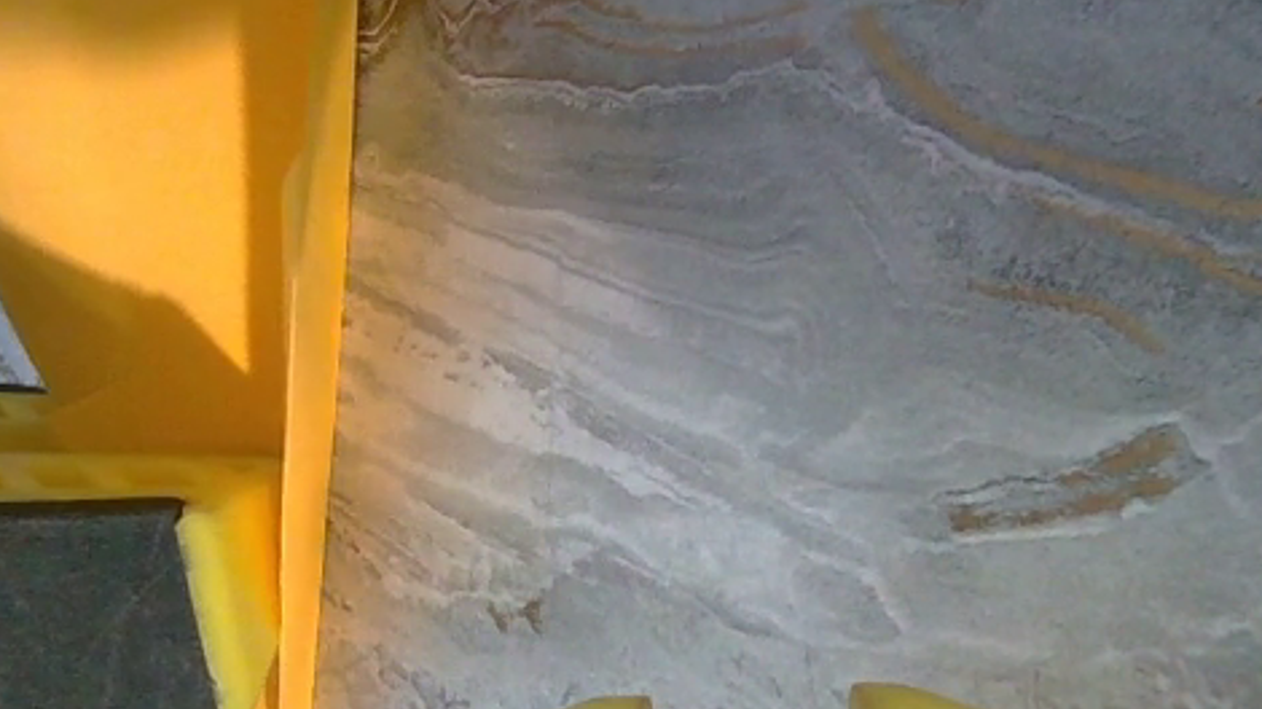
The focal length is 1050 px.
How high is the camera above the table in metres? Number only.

0.090

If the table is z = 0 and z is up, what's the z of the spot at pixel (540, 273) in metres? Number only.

0.000

